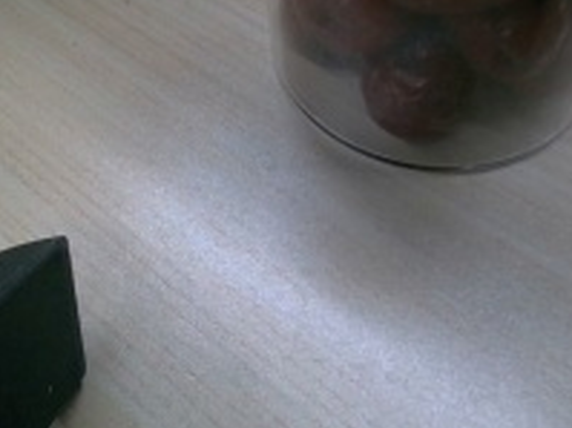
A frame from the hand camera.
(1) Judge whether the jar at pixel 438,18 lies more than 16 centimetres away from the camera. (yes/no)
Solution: No.
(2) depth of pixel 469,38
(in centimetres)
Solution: Somewhere near 8.6 centimetres.
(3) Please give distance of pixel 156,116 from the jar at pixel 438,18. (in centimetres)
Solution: I get 5.9 centimetres.
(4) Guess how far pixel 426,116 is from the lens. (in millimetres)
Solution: 100 millimetres or so.
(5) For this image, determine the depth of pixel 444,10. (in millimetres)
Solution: Its depth is about 82 millimetres.
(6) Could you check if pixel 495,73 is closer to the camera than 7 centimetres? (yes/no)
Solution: No.
